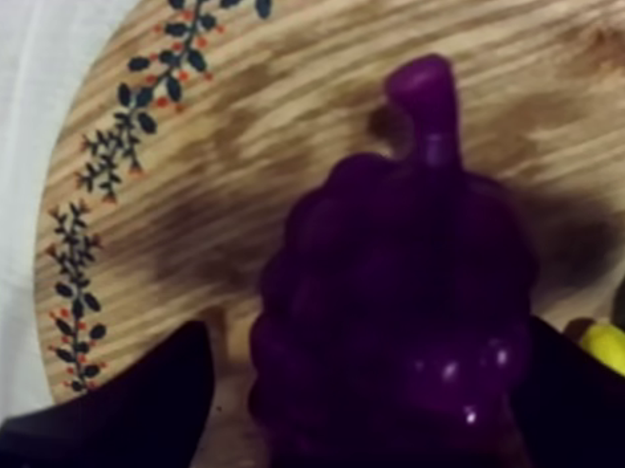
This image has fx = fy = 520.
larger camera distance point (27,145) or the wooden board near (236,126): Point (27,145)
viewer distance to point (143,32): 15.4 centimetres
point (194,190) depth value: 16.4 centimetres
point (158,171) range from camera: 16.3 centimetres
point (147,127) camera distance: 16.0 centimetres
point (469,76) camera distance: 14.5 centimetres
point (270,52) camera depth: 15.2 centimetres
